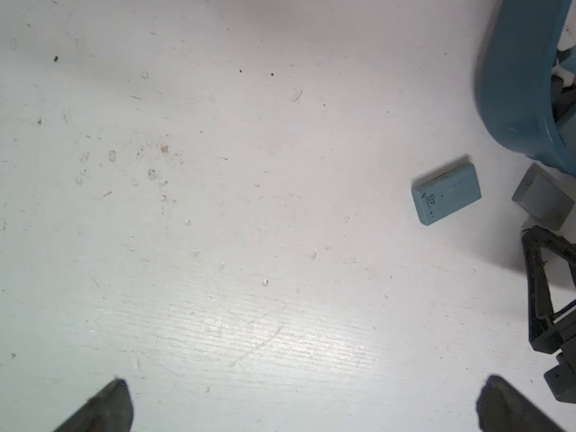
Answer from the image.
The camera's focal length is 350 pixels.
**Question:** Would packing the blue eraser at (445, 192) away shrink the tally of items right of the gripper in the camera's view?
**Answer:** yes

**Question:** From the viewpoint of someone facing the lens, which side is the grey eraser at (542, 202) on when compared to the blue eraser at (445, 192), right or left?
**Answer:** left

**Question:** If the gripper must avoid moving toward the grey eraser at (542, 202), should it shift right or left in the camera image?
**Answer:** left

